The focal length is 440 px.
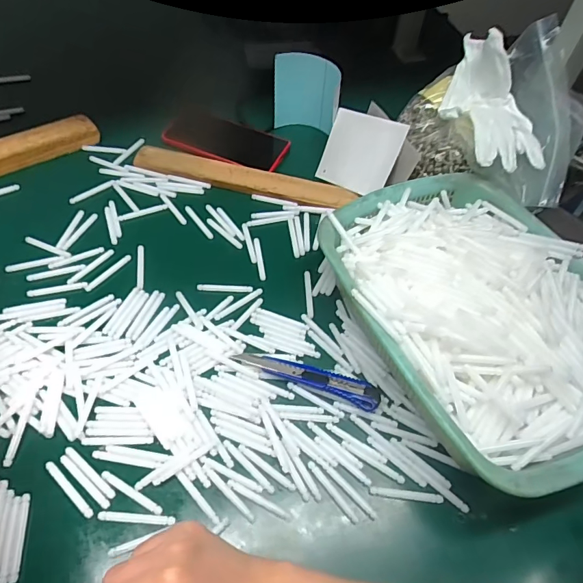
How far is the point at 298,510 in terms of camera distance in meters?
0.353

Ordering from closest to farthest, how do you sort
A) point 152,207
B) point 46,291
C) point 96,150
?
point 46,291, point 152,207, point 96,150

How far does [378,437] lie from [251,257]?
0.235 meters

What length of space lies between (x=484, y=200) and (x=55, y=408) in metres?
0.473

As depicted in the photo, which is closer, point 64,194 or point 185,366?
point 185,366

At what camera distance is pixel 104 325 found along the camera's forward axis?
1.431 ft

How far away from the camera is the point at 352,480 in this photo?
0.365 meters

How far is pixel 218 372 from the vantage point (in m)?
0.413

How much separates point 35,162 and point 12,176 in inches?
1.28

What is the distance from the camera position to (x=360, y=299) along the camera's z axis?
37.2cm

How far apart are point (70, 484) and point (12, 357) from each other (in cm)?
13.5

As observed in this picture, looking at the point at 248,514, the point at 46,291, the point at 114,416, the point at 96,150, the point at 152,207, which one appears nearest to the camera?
the point at 248,514

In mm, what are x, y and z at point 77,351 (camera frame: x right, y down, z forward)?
(-203, 57, 415)

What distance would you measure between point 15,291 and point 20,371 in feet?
0.317

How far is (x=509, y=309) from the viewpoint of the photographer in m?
0.374

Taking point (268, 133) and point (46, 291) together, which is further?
point (268, 133)

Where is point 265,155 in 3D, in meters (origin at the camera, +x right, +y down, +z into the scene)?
(-0.039, -0.206, 0.664)

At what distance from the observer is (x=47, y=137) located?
566 millimetres

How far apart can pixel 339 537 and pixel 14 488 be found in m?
0.261

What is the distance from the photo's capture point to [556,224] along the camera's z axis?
0.545 meters

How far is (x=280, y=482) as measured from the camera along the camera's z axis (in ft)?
1.186

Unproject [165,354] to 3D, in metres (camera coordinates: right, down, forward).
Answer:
(-0.120, 0.061, 0.419)

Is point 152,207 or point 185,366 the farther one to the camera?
point 152,207
